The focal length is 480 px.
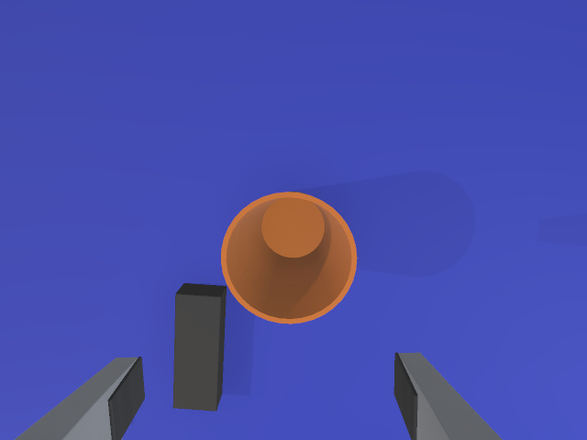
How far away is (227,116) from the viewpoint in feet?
1.146

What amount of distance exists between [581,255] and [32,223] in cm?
42.2

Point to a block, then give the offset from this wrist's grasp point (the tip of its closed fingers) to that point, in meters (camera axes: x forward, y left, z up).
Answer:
(199, 346), offset (0.207, 0.062, -0.046)

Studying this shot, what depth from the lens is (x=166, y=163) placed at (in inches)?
14.04

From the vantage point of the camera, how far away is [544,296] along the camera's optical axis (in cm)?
36.8

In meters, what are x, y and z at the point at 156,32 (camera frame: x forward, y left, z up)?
(0.340, 0.098, 0.134)

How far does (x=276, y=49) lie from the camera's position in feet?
1.115

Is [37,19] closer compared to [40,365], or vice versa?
[37,19]

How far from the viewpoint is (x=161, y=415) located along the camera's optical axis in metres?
0.394

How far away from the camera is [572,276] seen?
0.365m

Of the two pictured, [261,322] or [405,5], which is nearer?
[405,5]

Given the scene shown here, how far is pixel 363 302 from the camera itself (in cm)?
37.3

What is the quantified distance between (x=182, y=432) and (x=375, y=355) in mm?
173

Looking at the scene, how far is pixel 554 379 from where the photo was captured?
38.0 centimetres

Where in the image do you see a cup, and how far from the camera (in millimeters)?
[289,258], 362 millimeters

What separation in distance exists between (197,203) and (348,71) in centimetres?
14.8

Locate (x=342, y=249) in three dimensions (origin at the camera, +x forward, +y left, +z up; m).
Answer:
(0.291, -0.030, -0.018)

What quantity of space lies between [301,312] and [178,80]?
0.626ft

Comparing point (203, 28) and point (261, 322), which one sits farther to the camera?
point (261, 322)
